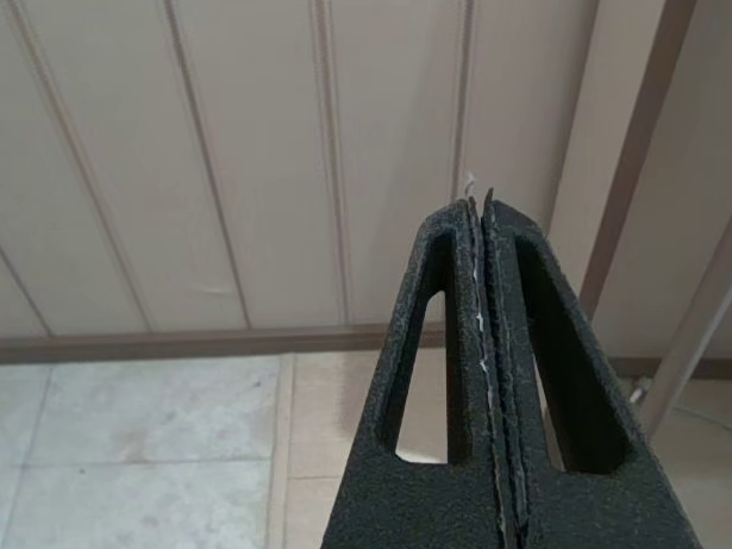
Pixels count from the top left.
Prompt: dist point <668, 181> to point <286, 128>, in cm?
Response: ~36.9 cm

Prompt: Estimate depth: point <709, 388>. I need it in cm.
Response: 98.9 cm from the camera.

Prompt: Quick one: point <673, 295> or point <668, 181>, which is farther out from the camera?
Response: Point <673, 295> is deeper.

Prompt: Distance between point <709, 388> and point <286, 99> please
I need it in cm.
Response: My estimate is 65.9 cm.

